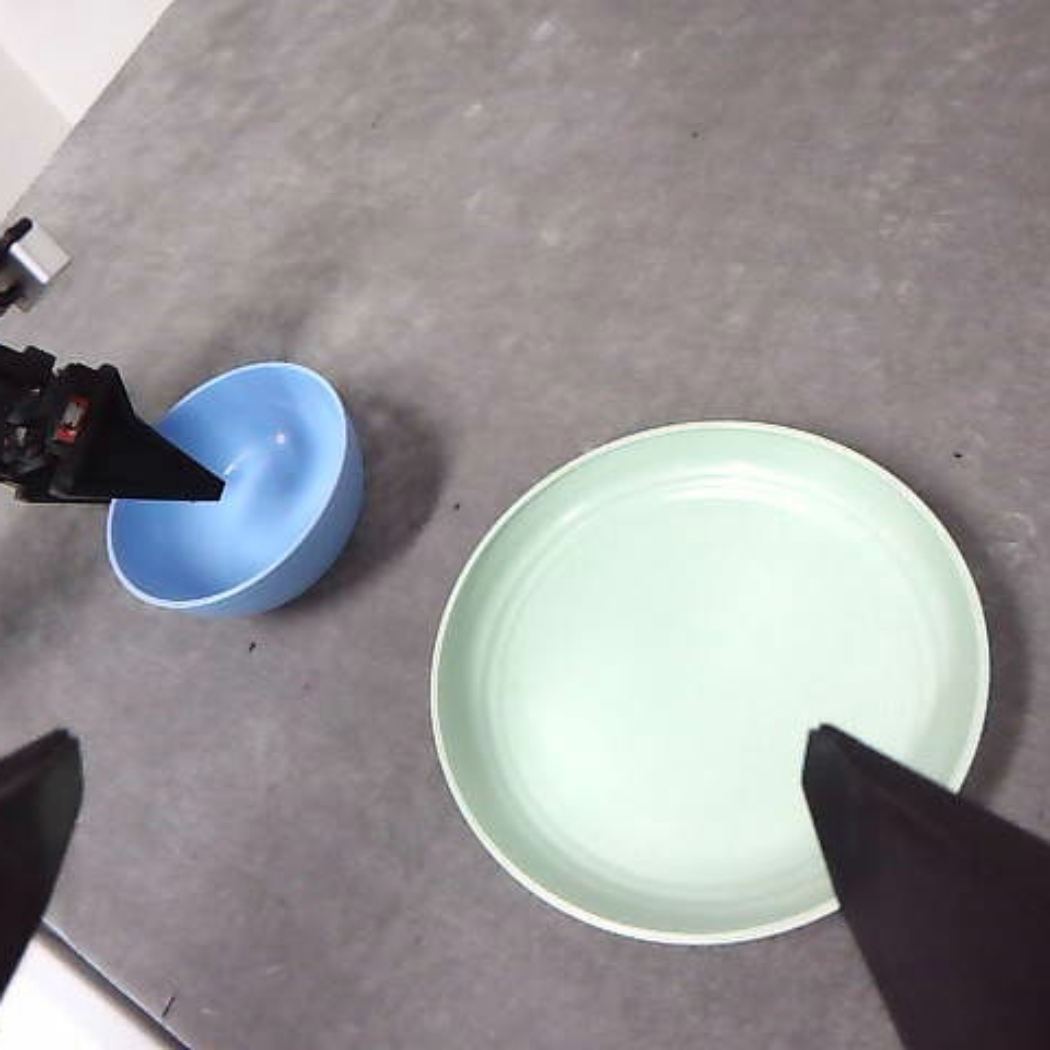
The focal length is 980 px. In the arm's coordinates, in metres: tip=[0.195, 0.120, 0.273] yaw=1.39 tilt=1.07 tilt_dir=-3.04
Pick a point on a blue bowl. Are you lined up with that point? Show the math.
Blue bowl: pixel (265, 425)
Spot straight below the gripper: below the picture
Error right in the picture ≈ -0.202 m
Error up in the picture ≈ 0.292 m
Picture right, in the arm's axes = (cos(yaw), sin(yaw)) = (cos(1.39), sin(1.39)) = (0.180, 0.984)
Picture up, in the arm's axes = (-sin(yaw), cos(yaw)) = (-0.984, 0.180)
Move = error right × picture right + error up × picture up = -0.202 × (0.180, 0.984) + 0.292 × (-0.984, 0.180) = (-0.324, -0.146) m
New position = tip + move = (0.195, 0.120) + (-0.324, -0.146) = (-0.129, -0.026) m
Distance to move = √((-0.324)² + (-0.146)²) = 0.355 m
Lined up (within 0.02 m)? 0.355 ≥ 0.02, so no
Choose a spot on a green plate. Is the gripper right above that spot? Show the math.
Green plate: pixel (714, 589)
Spot straight below the gripper: below the picture
Error right in the picture ≈ -0.001 m
Error up in the picture ≈ 0.158 m
Picture right, in the arm's axes = (cos(yaw), sin(yaw)) = (cos(1.39), sin(1.39)) = (0.180, 0.984)
Picture up, in the arm's axes = (-sin(yaw), cos(yaw)) = (-0.984, 0.180)
Move = error right × picture right + error up × picture up = -0.001 × (0.180, 0.984) + 0.158 × (-0.984, 0.180) = (-0.156, 0.027) m
New position = tip + move = (0.195, 0.120) + (-0.156, 0.027) = (0.039, 0.147) m
Distance to move = √((-0.156)² + 0.027²) = 0.158 m
Lined up (within 0.02 m)? 0.158 ≥ 0.02, so no
